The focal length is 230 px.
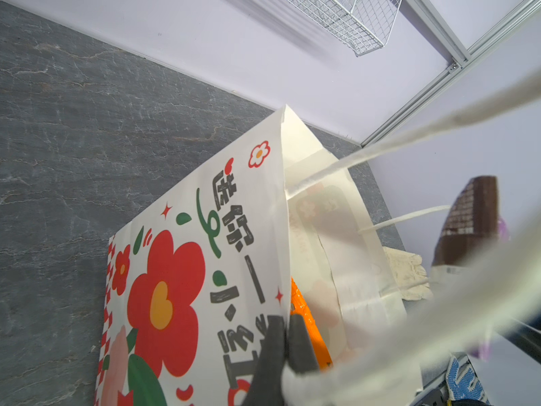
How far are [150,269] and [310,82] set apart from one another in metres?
0.646

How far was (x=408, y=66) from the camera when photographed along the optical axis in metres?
0.680

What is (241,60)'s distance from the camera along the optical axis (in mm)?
578

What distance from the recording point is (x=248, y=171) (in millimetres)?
139

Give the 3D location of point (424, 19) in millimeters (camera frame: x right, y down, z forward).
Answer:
(377, -420, 534)

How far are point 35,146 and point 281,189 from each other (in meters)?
0.391

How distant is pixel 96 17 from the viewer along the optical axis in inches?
18.01

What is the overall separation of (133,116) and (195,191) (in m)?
0.347

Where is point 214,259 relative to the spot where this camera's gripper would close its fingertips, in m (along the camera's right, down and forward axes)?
(-0.037, -0.018, 0.046)

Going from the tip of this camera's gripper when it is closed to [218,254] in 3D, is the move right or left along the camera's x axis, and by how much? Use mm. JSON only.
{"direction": "left", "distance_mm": 35}

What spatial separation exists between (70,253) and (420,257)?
2.834 feet

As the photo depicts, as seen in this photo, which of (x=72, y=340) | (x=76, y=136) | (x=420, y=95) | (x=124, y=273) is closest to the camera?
(x=124, y=273)

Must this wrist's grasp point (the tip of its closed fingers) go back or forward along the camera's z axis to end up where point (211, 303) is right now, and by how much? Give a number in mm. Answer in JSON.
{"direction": "forward", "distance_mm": 38}

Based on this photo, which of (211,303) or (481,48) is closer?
(211,303)

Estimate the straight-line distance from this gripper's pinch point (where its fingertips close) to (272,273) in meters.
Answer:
0.023

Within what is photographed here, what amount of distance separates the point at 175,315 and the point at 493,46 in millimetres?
980

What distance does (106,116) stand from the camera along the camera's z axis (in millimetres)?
396

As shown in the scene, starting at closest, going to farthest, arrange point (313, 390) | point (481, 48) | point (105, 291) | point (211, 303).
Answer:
point (313, 390), point (211, 303), point (105, 291), point (481, 48)

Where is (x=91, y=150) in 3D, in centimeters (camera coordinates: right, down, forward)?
(-27.1, -7.6, 36.1)

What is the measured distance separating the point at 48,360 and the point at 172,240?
20.6 cm

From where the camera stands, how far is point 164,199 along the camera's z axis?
0.203 m

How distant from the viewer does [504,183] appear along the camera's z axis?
590 mm

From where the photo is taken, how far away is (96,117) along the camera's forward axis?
15.26 inches

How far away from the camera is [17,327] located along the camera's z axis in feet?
0.805

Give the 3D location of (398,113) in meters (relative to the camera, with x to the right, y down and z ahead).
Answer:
(0.483, -0.315, 0.829)

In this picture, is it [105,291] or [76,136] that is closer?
[105,291]
